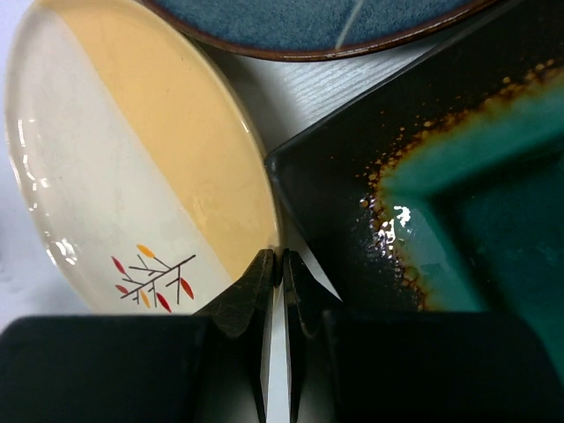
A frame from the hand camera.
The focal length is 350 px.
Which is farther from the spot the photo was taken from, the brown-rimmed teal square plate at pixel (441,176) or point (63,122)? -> point (63,122)
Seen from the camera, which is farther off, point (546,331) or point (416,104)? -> point (416,104)
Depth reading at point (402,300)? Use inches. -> 5.2
